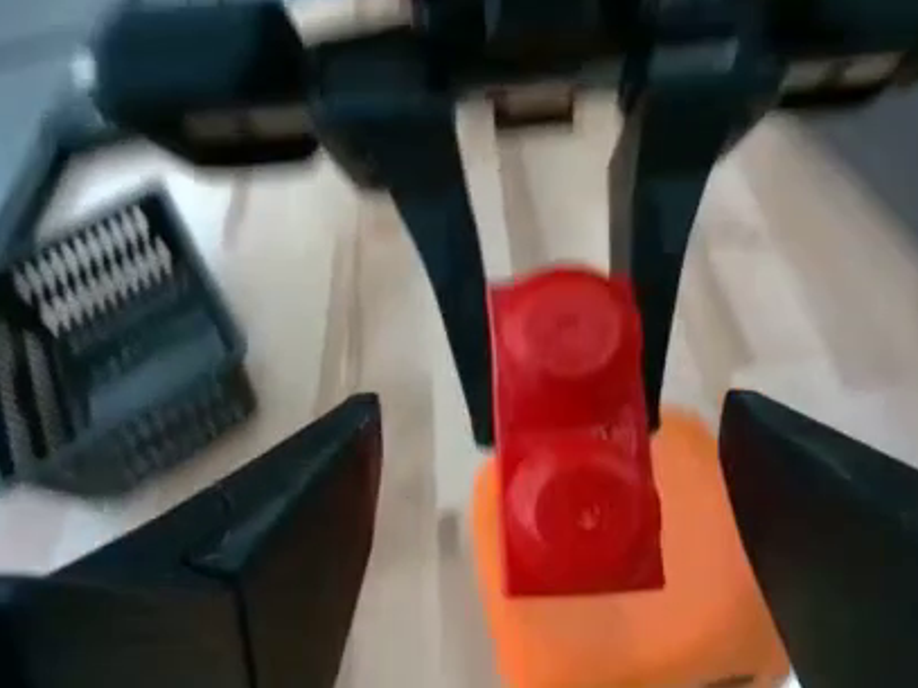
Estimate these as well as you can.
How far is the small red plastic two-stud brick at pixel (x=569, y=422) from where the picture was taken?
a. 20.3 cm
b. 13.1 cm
b
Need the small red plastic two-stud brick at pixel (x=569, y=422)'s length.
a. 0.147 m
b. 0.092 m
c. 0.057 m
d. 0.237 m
c
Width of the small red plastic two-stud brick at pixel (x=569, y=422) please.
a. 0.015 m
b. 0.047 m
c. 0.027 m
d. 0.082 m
c
